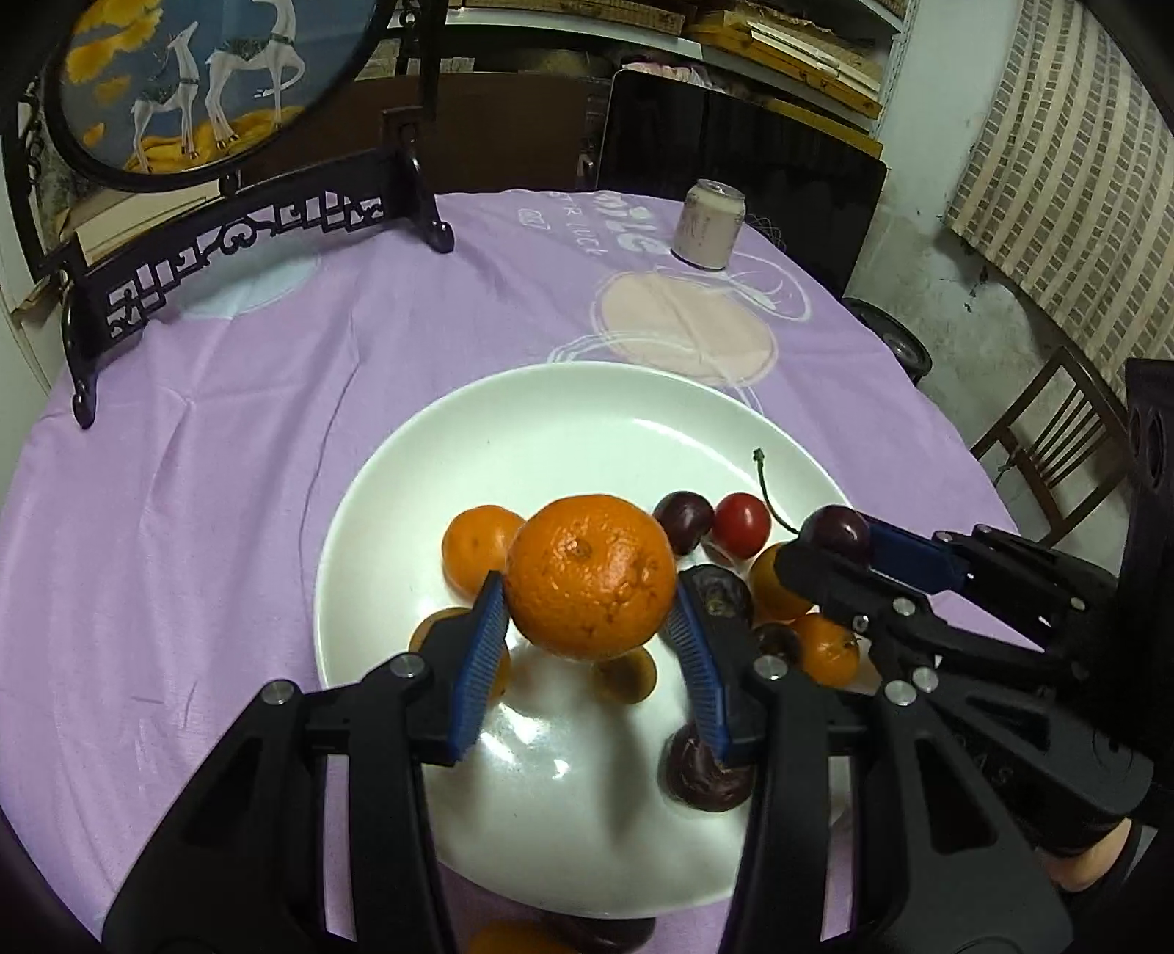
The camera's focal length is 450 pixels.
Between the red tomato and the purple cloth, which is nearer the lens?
The red tomato.
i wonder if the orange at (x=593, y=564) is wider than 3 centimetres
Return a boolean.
true
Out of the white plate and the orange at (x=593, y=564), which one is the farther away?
That would be the white plate.
